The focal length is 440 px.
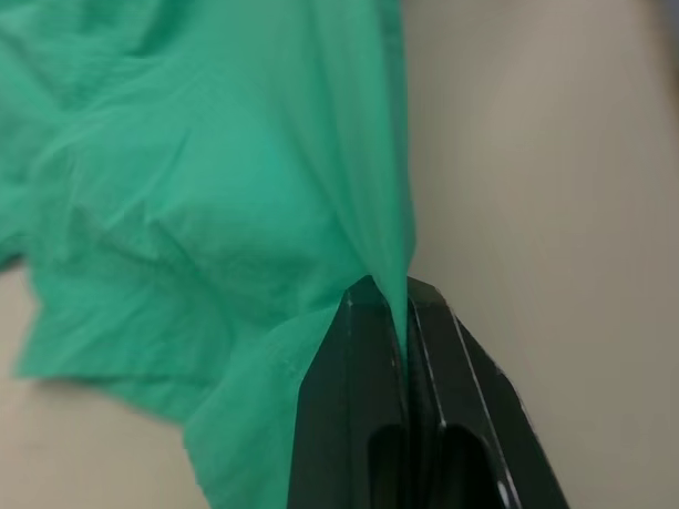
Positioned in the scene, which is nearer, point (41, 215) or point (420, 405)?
point (420, 405)

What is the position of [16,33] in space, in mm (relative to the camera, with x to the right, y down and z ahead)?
(-191, -130, 252)

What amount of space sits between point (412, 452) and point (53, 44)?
284 millimetres

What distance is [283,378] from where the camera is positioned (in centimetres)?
10.2

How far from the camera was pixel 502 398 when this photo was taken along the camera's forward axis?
0.061 m

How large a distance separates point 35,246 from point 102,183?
57 mm

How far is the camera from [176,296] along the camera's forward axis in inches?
6.32

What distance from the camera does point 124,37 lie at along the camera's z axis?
0.224m

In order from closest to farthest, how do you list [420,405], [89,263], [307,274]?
[420,405] → [307,274] → [89,263]

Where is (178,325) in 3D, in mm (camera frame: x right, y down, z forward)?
(-59, 26, 159)

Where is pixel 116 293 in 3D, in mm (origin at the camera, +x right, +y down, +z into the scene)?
(-92, 16, 179)

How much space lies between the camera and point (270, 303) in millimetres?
118

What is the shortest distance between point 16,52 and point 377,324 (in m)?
0.294

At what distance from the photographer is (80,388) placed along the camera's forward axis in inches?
7.09

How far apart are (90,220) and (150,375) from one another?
73mm

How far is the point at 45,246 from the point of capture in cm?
20.3

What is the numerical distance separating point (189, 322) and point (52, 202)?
108 mm

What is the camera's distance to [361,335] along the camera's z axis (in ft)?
0.221

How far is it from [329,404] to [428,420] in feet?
0.045

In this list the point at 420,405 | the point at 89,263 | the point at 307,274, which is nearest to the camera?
the point at 420,405

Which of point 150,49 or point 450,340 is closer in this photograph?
point 450,340

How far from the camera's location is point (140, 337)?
0.168 metres

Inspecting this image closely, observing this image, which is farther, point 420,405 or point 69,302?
point 69,302
